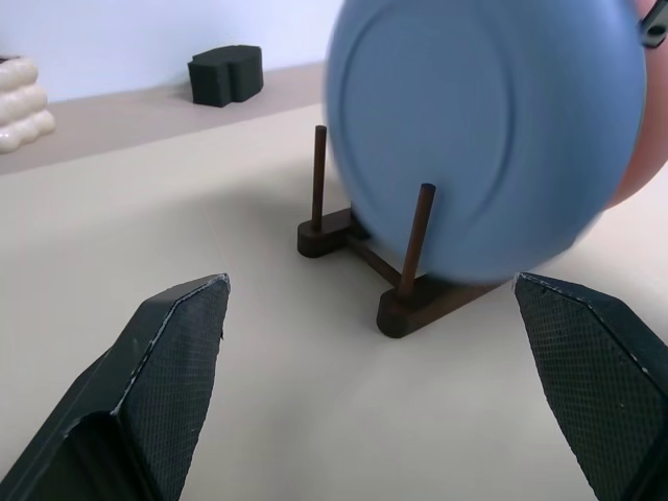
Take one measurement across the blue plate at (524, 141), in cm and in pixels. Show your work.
Physical size ≈ 16.8 cm
Opposite edges: (331, 141), (635, 141)
Size in the image = 635 - 331 = 304 px
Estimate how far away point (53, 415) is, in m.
0.056
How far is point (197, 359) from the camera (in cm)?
8.1
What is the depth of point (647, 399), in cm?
6.0
